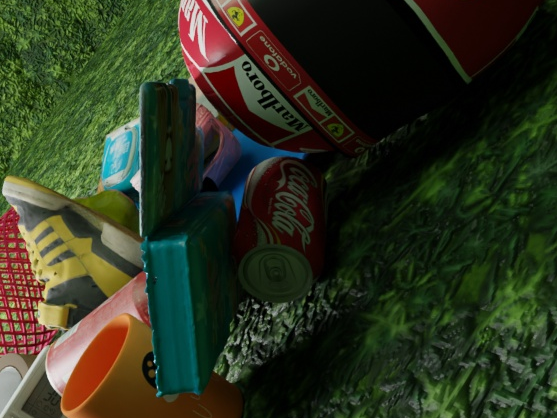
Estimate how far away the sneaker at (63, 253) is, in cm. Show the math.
Edge pixels: (53, 190), (53, 329)
True size parallel to the image plane ≈ 14.3 cm
Size in the image = 329 - 190 = 139 px
Focal length ≈ 920 px
Depth = focal length · true size / size in the image = 920 · 14.3 / 139 = 94.6 cm
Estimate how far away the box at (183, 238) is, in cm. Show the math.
Edge pixels: (183, 79), (193, 394)
True size parallel to the image plane ≈ 21.1 cm
Size in the image = √((193 - 183)² + (394 - 79)²) = 315 px
Depth = focal length · true size / size in the image = 920 · 21.1 / 315 = 61.6 cm
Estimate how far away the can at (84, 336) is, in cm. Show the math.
Edge pixels: (47, 376), (147, 296)
True size parallel to the image plane ≈ 11.2 cm
Size in the image = √((147 - 47)² + (376 - 296)²) = 128 px
Depth = focal length · true size / size in the image = 920 · 11.2 / 128 = 80.5 cm
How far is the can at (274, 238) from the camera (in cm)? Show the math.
Edge pixels: (280, 156), (280, 302)
True size parallel to the image plane ≈ 10.5 cm
Size in the image = 302 - 156 = 146 px
Depth = focal length · true size / size in the image = 920 · 10.5 / 146 = 66.2 cm
